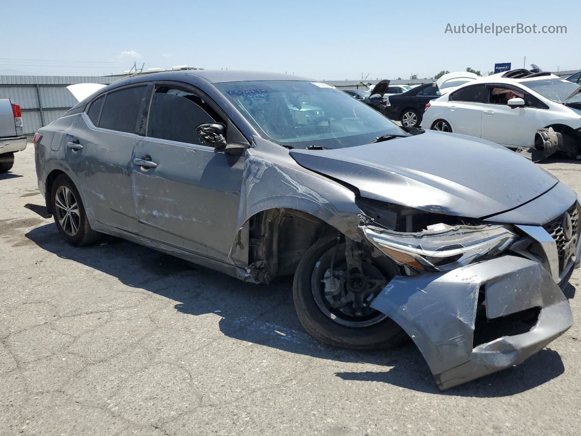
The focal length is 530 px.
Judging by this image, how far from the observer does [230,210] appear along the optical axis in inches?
144

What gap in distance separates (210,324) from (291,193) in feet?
3.68

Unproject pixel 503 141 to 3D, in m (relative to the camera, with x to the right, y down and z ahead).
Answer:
(4.11, -1.47, 10.15)

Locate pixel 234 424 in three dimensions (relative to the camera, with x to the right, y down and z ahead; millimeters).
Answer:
(-268, 998, 2543)

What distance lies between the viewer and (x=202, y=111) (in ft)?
13.2

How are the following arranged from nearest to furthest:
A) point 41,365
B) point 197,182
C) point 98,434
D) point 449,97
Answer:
point 98,434, point 41,365, point 197,182, point 449,97

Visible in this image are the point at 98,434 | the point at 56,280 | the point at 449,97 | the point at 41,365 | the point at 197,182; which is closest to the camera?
the point at 98,434

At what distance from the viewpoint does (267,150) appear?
11.7 ft

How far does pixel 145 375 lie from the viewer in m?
3.02

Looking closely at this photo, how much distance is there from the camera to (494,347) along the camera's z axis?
2592 millimetres

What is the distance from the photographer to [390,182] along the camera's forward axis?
3.02 metres

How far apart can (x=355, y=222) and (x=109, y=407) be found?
1638mm

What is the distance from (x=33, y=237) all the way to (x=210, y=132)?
350 cm

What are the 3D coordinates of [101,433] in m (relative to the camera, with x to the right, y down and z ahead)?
(-0.90, 1.03, 2.53)

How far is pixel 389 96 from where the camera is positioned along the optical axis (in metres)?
17.7

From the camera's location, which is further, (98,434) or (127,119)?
(127,119)

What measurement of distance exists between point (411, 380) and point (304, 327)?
75 cm

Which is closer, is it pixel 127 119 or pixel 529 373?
pixel 529 373

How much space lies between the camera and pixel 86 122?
17.0 ft

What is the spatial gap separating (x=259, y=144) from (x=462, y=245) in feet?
5.18

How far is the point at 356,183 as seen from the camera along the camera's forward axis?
308cm

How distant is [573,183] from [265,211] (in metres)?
6.10

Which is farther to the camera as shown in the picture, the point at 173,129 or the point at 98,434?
the point at 173,129
